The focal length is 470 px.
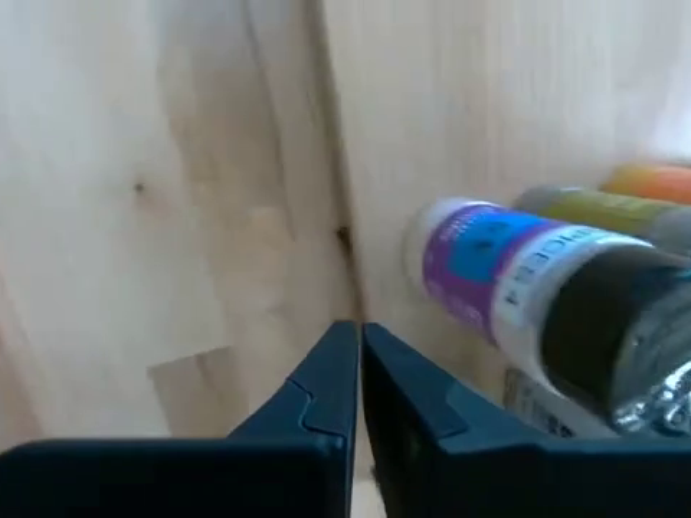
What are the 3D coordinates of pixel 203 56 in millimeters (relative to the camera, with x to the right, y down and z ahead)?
(-63, -90, 204)

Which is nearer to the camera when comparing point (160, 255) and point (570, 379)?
point (570, 379)

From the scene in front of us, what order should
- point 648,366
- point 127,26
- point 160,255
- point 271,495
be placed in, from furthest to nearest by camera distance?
point 160,255 > point 127,26 > point 648,366 > point 271,495

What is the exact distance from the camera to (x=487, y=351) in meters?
0.23

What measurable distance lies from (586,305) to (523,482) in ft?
0.30

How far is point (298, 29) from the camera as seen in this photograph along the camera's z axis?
0.21 meters

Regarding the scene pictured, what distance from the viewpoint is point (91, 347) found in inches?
8.70

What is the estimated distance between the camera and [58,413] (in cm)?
22.4

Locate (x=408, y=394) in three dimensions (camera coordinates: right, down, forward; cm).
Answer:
(0.9, 2.0, 7.0)

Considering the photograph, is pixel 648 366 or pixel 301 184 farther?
pixel 301 184

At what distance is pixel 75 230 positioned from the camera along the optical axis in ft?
0.68

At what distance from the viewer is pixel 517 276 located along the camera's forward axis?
14.1 centimetres

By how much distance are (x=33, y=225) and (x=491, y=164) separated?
0.674 ft

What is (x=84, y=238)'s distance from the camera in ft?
0.68

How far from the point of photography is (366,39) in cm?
18.0

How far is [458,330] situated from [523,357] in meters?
0.09

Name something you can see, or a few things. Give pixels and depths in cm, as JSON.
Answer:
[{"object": "purple-labelled spice jar", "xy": [537, 281], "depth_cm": 13.4}]

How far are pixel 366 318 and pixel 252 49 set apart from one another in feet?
0.43
